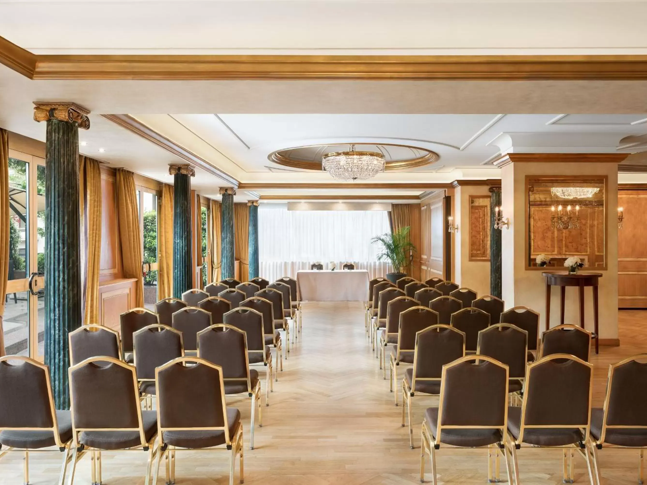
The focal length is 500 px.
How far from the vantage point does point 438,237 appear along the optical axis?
42.9ft

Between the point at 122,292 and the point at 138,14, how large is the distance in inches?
233

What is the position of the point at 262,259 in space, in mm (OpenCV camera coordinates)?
(-2092, 575, 17320)

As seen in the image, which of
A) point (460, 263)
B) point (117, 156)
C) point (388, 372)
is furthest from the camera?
point (460, 263)

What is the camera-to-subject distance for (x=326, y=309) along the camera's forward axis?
11539 mm

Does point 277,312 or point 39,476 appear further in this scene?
point 277,312

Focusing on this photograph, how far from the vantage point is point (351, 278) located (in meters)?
13.1

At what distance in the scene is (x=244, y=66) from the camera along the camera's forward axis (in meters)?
3.61

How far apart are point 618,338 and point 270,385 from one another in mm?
5773

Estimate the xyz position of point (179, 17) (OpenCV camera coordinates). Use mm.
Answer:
(-1042, -1625, 3632)

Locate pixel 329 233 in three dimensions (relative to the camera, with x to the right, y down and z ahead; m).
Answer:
(0.21, -0.32, 17.11)

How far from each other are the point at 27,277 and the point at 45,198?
2044mm

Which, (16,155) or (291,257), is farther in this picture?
(291,257)

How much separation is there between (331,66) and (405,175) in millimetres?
7856

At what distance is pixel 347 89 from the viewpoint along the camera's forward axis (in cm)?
392

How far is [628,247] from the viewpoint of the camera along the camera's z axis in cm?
1150

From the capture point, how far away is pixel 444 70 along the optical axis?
3.60m

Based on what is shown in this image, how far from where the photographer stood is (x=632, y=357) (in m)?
2.71

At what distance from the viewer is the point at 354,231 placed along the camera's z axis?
1706 centimetres

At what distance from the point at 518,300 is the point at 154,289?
7.84m

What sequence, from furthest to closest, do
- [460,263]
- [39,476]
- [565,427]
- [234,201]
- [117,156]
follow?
[234,201] > [460,263] > [117,156] > [39,476] > [565,427]

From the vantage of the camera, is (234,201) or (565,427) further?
(234,201)

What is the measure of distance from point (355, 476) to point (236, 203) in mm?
14341
